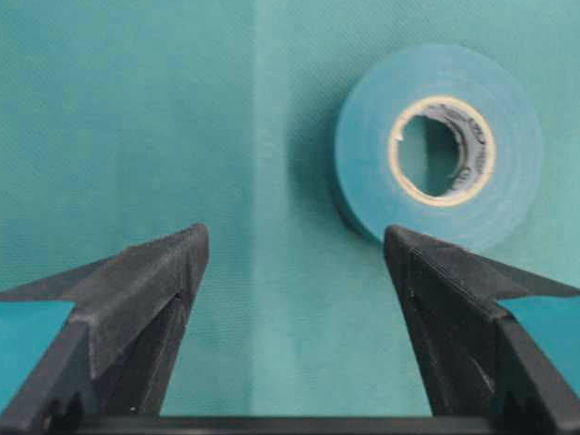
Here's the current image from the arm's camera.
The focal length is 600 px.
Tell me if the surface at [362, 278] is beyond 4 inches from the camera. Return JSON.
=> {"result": true}
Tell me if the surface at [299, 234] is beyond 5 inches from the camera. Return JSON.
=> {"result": true}
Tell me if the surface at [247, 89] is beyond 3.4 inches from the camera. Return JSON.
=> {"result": true}
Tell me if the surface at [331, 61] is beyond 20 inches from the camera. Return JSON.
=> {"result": false}
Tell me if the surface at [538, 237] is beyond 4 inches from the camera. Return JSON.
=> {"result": true}
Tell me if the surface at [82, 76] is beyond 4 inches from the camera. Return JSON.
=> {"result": true}
